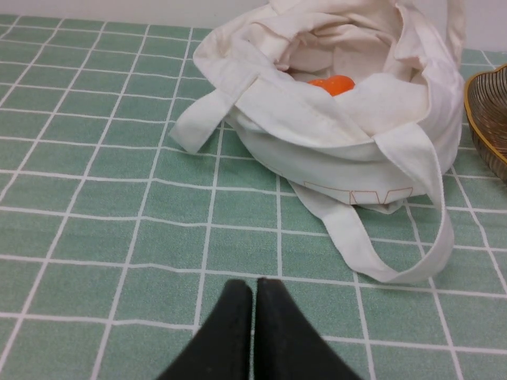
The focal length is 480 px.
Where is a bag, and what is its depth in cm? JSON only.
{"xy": [359, 145], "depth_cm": 26.9}
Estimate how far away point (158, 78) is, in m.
0.451
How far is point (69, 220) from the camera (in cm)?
30.9
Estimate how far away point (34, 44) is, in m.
0.481
